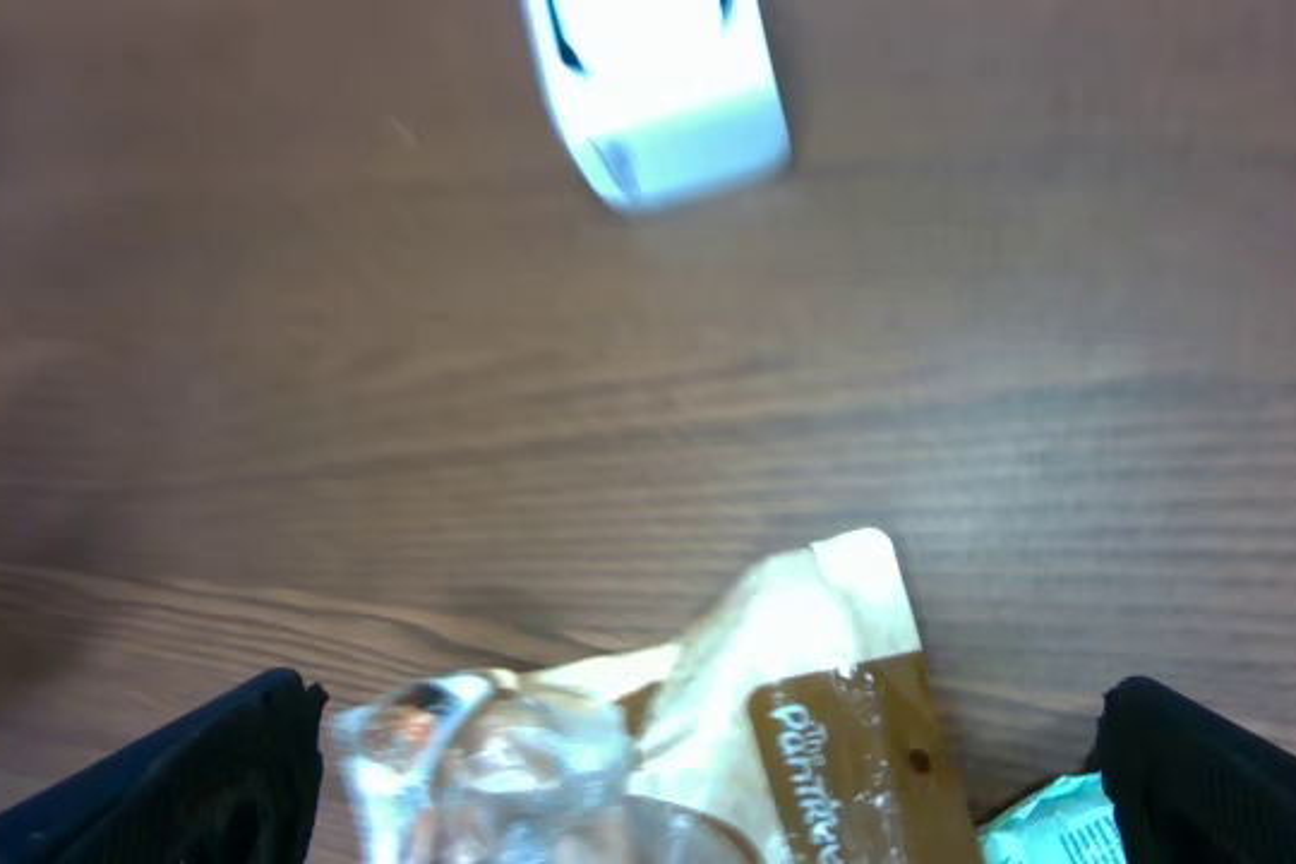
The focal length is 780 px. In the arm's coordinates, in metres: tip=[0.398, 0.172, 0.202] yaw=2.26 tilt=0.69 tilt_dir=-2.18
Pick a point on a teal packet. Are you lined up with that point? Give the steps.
Teal packet: at (1059, 812)
Going straight down, the gripper lands at: (844, 652)
Error right in the picture ≈ 0.066 m
Error up in the picture ≈ -0.048 m
Picture right, in the arm's axes = (cos(yaw), sin(yaw)) = (cos(2.26), sin(2.26)) = (-0.636, 0.772)
Picture up, in the arm's axes = (-sin(yaw), cos(yaw)) = (-0.772, -0.636)
Move = error right × picture right + error up × picture up = 0.066 × (-0.636, 0.772) + (-0.048) × (-0.772, -0.636) = (-0.005, 0.081) m
Goal = tip + move = (0.398, 0.172) + (-0.005, 0.081) = (0.393, 0.253) m
Length of the move = √((-0.005)² + 0.081²) = 0.081 m
Lined up (within 0.02 m)? 0.081 ≥ 0.02, so no
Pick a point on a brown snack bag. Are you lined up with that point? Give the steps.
Brown snack bag: at (733, 745)
Going straight down, the gripper lands at: (844, 652)
Error right in the picture ≈ -0.037 m
Error up in the picture ≈ -0.031 m
Picture right, in the arm's axes = (cos(yaw), sin(yaw)) = (cos(2.26), sin(2.26)) = (-0.636, 0.772)
Picture up, in the arm's axes = (-sin(yaw), cos(yaw)) = (-0.772, -0.636)
Move = error right × picture right + error up × picture up = -0.037 × (-0.636, 0.772) + (-0.031) × (-0.772, -0.636) = (0.047, -0.009) m
Goal = tip + move = (0.398, 0.172) + (0.047, -0.009) = (0.445, 0.163) m
Length of the move = √(0.047² + (-0.009)²) = 0.048 m
Lined up (within 0.02 m)? 0.048 ≥ 0.02, so no
